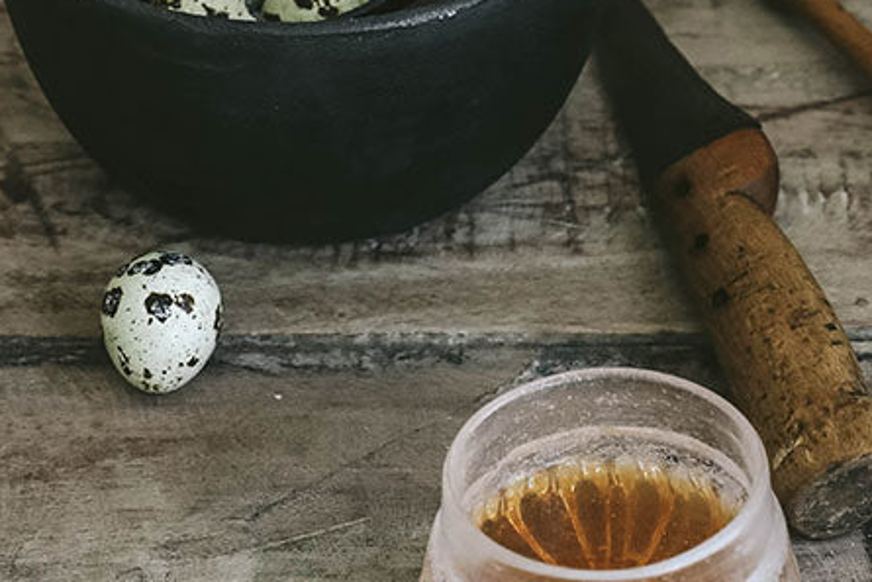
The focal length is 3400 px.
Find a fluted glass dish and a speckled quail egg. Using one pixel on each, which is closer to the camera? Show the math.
Fluted glass dish: pixel (608, 579), depth ~ 75.7 cm
Speckled quail egg: pixel (161, 320), depth ~ 87.2 cm
Compare the depths: 75.7 < 87.2
Closer: fluted glass dish
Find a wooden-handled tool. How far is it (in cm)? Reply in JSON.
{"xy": [749, 277], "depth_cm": 88.0}
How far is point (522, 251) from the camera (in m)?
0.93
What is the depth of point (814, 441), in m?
0.83
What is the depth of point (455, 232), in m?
0.94
